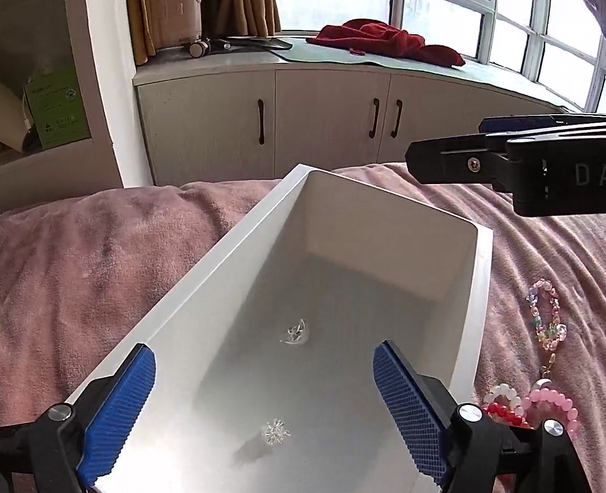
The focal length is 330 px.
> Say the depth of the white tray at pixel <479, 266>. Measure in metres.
Looks like 0.214 metres.
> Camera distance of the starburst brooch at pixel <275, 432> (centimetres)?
Looks like 21.5 centimetres.
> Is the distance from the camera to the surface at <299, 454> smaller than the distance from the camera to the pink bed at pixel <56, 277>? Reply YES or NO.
YES
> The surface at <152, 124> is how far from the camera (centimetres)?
That's 74.3 centimetres.
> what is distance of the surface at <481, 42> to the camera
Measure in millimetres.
Depth: 1490 millimetres.
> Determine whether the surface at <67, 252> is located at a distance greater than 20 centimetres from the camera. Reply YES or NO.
YES
